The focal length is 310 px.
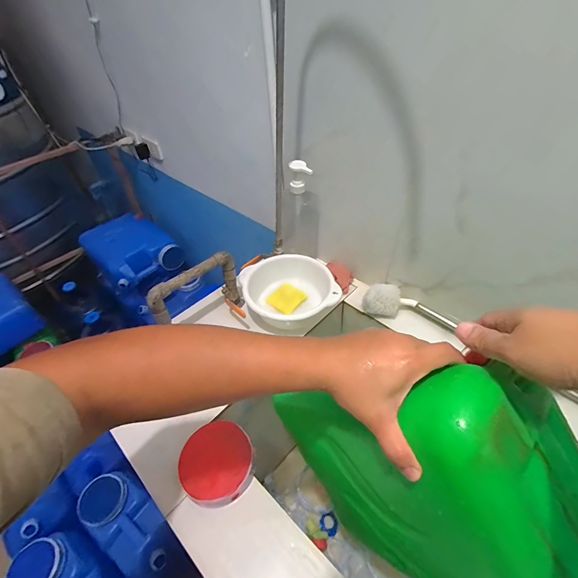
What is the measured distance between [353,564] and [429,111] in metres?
0.954

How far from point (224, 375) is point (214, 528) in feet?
1.113

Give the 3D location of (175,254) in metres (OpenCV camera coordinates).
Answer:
(-0.525, -0.159, 1.454)

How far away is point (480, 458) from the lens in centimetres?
25.6

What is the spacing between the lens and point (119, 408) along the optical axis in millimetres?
265

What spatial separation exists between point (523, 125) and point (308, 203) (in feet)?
1.342

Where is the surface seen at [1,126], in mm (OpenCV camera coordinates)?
(-1159, -655, 1268)

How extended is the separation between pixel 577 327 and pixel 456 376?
106 mm

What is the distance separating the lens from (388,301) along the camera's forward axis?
69.2 centimetres

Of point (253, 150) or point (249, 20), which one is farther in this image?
point (253, 150)

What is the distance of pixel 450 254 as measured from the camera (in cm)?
61.8

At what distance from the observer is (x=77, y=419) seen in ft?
0.789

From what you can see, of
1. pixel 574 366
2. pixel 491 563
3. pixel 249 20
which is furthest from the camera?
pixel 249 20

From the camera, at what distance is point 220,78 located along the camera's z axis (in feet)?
4.385

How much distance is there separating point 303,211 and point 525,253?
450 mm

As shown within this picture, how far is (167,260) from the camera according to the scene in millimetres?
1444

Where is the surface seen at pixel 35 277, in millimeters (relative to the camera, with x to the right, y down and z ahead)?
(-1195, -57, 1483)

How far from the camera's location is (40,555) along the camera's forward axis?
0.808m

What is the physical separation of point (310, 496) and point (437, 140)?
35.53 inches

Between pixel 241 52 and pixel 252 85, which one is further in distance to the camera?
pixel 252 85

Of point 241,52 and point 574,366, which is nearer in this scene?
point 574,366

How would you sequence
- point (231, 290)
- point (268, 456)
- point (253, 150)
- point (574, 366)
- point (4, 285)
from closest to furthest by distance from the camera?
point (574, 366)
point (231, 290)
point (268, 456)
point (4, 285)
point (253, 150)

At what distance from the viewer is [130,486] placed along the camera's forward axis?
91.5cm
